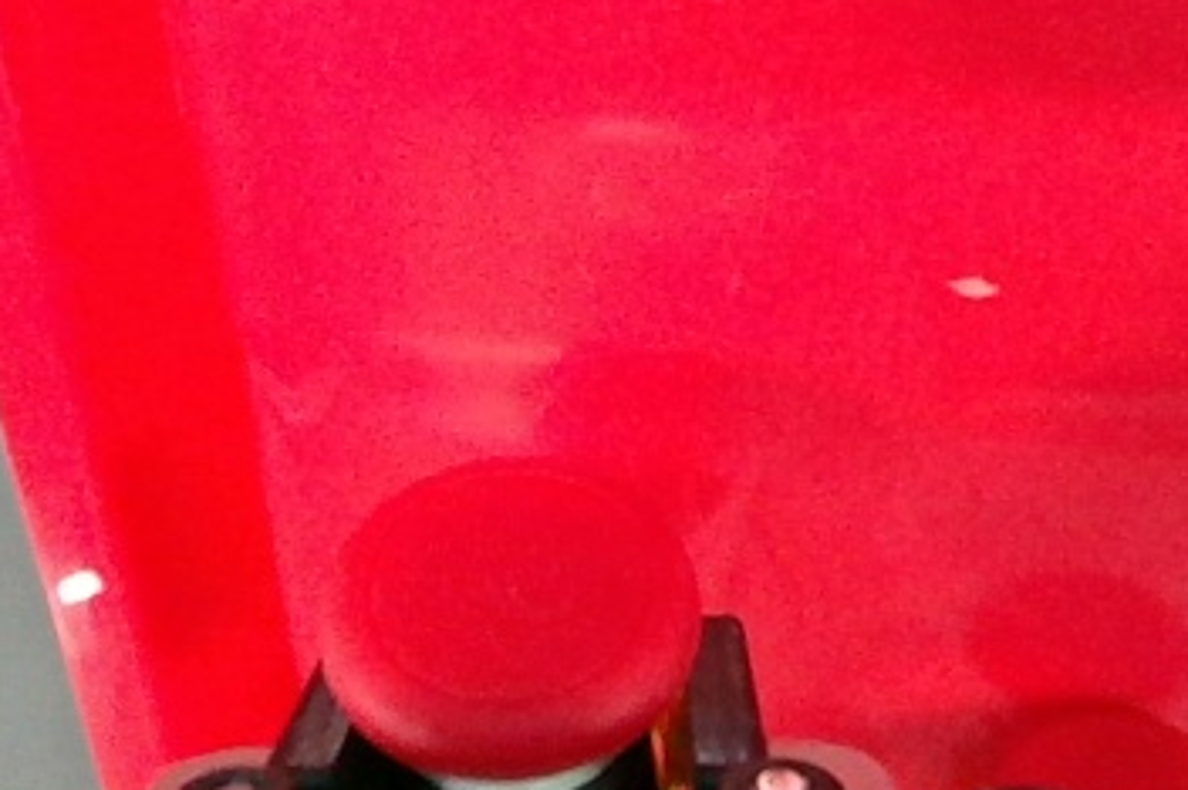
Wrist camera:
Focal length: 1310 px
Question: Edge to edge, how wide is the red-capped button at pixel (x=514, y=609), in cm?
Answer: 3.7

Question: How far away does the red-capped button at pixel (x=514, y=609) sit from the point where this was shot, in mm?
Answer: 130

